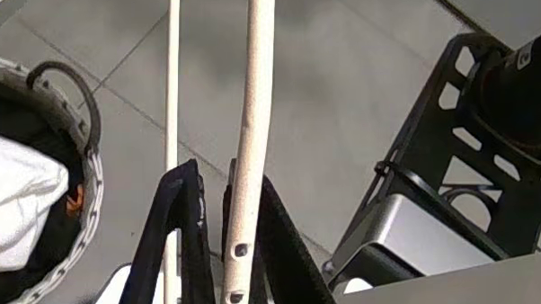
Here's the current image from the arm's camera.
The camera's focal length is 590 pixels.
The laundry basket at x=69, y=233 lies at roughly 708 mm from the camera.
From where the picture was taken, the spot at x=384, y=31 is about 1534 mm away.
Relative to the camera, the spot at x=333, y=89 sits at a depth of 1401 mm.
From the laundry basket at x=69, y=233 to the spot at x=384, y=31 it is 1051 mm.
